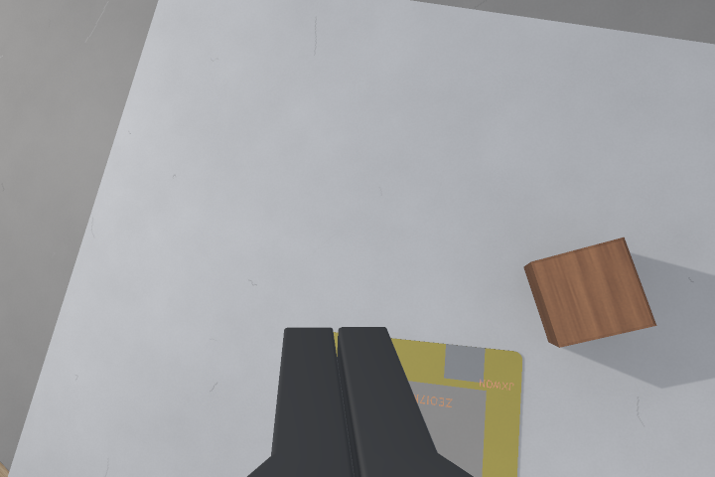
How far to the side of the end effector does the cube @ (x=589, y=293) lie? I need it in m. Answer in a sentence.
The left/right gap between the gripper fingers and the cube @ (x=589, y=293) measures 0.095 m right.
Need to align with the card @ (x=467, y=401): what's my horizontal and vertical correction? I need it in m. Answer in a sentence.
The gripper is lined up with the card @ (x=467, y=401) once it moves 0.065 m right and 0.090 m down.
How far apart are the fingertips and pixel (x=535, y=235)? I need it in m. Answer in a sentence.
The gap between the jaw tips and pixel (x=535, y=235) is about 0.152 m.
Which one is the hand closer to, pixel (x=712, y=305) or pixel (x=494, y=445)? Answer in a sentence.
From the fingertips, the nearer of pixel (x=712, y=305) and pixel (x=494, y=445) is pixel (x=494, y=445).
Tell me how far into the scene the card @ (x=467, y=401) sits, measured from the camera. I need it in m. Answer in a sentence.
The distance between the lens and the card @ (x=467, y=401) is 0.229 m.
I need the approach-axis distance from the fingertips to the cube @ (x=589, y=293). I need it in m. Answer in a sentence.
Along the tool axis, the cube @ (x=589, y=293) sits beyond the tool tip by 0.076 m.
